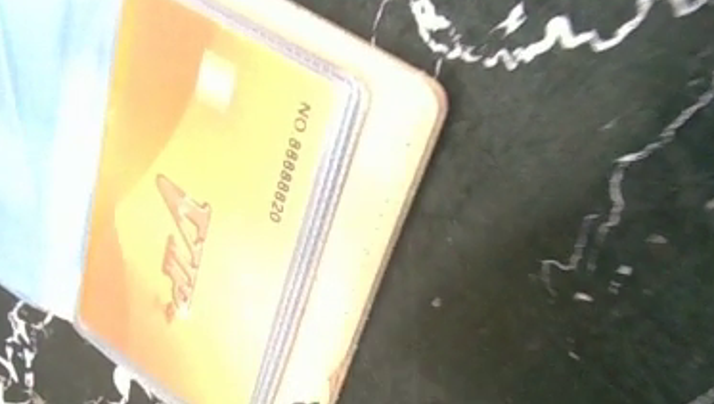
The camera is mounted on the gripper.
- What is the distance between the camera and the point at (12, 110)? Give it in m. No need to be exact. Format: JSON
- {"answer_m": 0.20}
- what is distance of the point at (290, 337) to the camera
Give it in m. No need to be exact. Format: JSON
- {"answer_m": 0.17}
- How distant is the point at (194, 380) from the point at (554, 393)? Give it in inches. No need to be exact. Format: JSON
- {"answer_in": 3}
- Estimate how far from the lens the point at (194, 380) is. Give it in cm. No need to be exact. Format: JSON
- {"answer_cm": 19}
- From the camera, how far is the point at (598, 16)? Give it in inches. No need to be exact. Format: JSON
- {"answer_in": 5}
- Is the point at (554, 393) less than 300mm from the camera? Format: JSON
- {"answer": true}
